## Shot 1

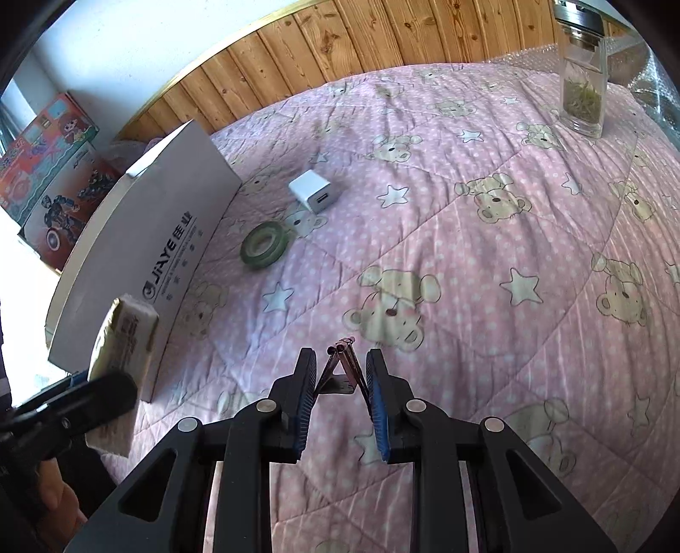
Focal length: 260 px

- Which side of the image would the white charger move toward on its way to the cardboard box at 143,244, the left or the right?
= left
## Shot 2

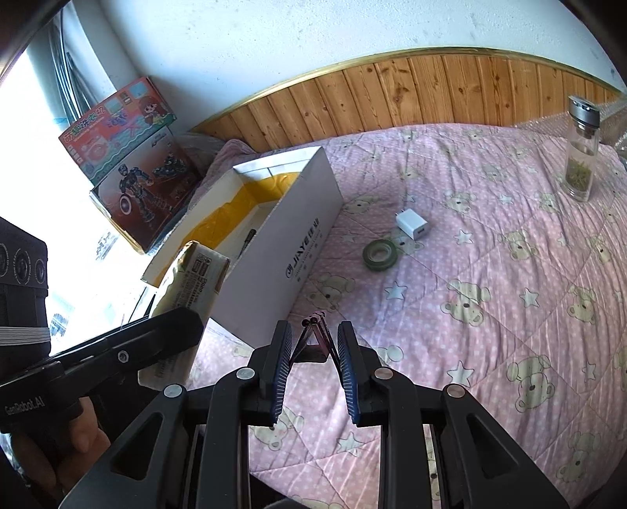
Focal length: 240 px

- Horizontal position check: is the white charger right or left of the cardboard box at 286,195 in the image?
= right
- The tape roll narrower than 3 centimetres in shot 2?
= no
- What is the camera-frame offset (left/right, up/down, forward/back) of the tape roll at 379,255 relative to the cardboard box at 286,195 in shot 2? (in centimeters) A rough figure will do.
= 13 right, 7 down, 4 forward
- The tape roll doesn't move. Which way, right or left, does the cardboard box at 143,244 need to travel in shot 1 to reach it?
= right
